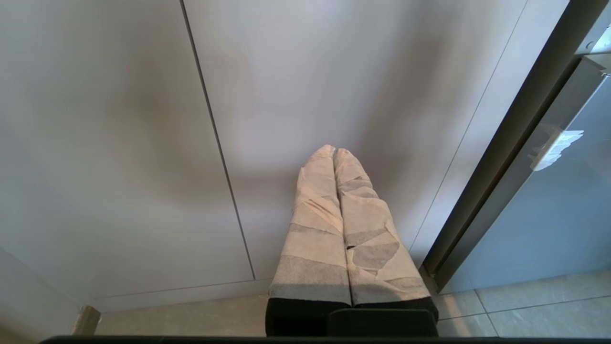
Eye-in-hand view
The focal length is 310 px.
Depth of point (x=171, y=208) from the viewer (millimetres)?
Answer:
roughly 628 mm
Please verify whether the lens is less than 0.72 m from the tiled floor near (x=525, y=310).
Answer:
no
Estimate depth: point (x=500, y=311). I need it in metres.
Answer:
roughly 0.991 m
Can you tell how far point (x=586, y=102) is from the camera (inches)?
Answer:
roughly 18.4 in
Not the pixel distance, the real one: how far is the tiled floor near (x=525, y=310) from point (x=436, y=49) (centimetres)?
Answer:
roughly 96.1 cm
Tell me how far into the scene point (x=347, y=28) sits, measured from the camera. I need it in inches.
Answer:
roughly 16.5 in
